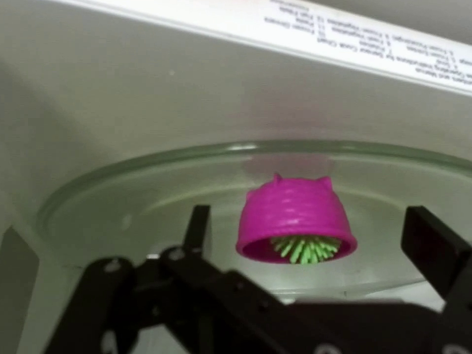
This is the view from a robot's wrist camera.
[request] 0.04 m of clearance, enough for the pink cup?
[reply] no
